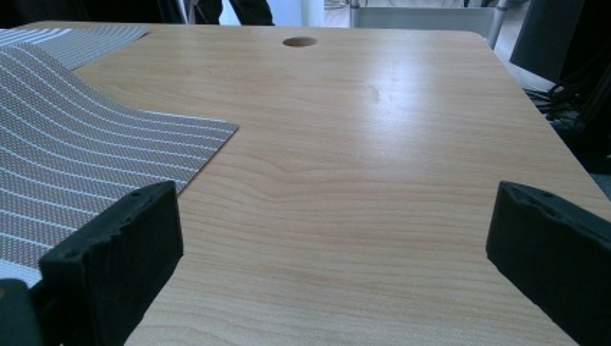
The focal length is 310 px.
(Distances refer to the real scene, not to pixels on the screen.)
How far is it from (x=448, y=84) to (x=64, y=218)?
33.0 cm

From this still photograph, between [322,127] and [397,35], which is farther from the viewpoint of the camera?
[397,35]

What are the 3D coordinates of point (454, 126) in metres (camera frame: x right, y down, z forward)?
(0.118, -0.037, 0.247)

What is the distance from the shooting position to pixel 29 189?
199mm

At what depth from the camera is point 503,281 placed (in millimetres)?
140

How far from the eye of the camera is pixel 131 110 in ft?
0.929

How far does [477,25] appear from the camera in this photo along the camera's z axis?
1.033 meters

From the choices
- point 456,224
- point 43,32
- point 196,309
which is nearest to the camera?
point 196,309

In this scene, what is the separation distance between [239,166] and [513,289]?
0.545 ft

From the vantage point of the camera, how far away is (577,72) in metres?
1.247

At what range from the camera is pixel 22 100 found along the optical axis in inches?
9.35

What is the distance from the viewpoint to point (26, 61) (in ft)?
0.825

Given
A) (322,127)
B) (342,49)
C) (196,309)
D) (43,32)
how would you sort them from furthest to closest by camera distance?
(43,32) > (342,49) > (322,127) > (196,309)

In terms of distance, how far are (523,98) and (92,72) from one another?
46.0 centimetres

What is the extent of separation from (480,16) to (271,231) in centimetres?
117.3

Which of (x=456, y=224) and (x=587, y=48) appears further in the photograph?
(x=587, y=48)

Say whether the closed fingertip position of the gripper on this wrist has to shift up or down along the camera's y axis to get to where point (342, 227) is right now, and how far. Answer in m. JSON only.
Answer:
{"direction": "down", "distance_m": 0.023}

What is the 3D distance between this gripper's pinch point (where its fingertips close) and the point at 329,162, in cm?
10.3

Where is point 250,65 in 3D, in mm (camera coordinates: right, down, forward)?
(-65, -126, 369)

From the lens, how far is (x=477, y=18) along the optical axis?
1018mm

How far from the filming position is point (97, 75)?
362mm

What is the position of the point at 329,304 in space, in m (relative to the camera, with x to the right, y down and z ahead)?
(0.010, 0.057, 0.134)

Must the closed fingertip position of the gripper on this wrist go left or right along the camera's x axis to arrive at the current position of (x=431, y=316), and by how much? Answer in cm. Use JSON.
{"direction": "right", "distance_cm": 4.3}

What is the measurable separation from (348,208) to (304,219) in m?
0.026

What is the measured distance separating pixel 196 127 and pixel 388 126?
15.5cm

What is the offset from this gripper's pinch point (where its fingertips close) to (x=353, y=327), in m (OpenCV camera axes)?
(0.011, 0.056, 0.014)

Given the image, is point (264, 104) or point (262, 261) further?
point (264, 104)
